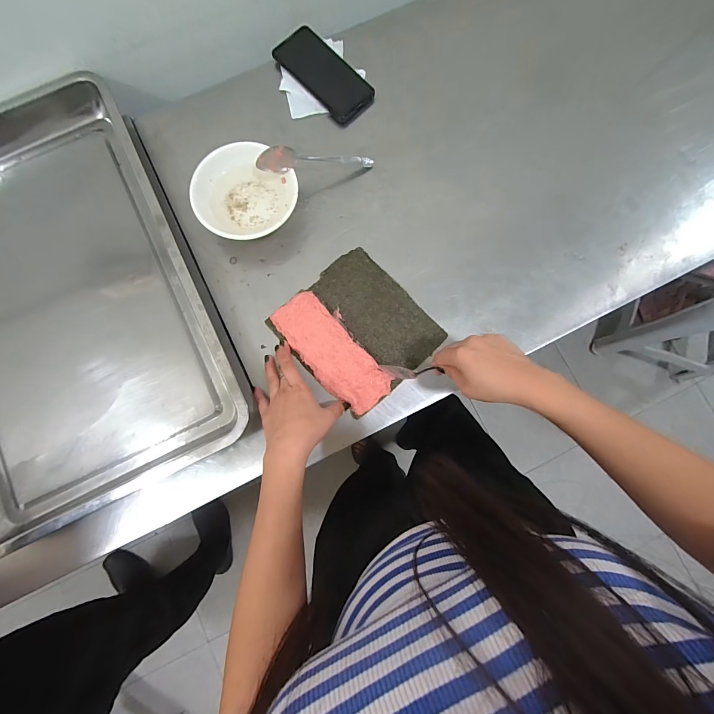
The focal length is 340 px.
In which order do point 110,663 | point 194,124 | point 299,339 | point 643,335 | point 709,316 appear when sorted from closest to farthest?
1. point 299,339
2. point 194,124
3. point 110,663
4. point 709,316
5. point 643,335

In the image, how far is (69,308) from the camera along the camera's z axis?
1.707 feet

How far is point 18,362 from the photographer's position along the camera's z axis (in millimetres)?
490

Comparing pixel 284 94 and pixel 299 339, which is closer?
pixel 299 339

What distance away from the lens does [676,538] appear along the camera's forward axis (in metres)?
0.296

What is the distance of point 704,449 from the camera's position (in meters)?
1.261

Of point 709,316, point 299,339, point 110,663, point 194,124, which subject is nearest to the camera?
point 299,339

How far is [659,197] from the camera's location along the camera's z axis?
0.520 m

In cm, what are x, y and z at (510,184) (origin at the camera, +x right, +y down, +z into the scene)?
(24.4, -27.3, 53.5)

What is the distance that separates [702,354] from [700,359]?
1.9cm

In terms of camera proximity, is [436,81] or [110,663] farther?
[110,663]

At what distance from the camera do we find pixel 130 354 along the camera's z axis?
1.615 ft

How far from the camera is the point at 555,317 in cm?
48.9

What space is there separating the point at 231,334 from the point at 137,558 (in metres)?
1.228

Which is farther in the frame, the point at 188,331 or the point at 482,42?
the point at 482,42

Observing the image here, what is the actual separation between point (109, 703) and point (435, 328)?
2.905ft

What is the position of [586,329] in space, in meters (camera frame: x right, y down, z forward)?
(0.883, -0.104, 1.297)

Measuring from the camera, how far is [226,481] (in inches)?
18.38

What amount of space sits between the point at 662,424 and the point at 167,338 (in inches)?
64.66

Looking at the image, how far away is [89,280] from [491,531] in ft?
2.112

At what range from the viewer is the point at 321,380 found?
46.7cm

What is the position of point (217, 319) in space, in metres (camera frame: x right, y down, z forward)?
(-0.202, -0.055, 0.489)

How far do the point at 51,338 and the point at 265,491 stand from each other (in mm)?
420
